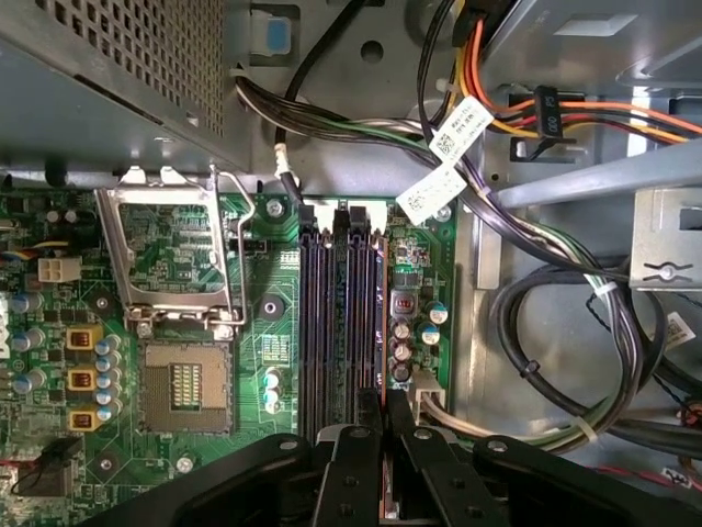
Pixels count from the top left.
[request] If a visual-servo error is the ram's pixel position minus the open CPU socket's, does the x part of that error point left or right?
[reply] right
[request] If someone pokes the right side of the ram from the camera's perspective, does it slide closer or farther with respect to the open CPU socket?
[reply] closer
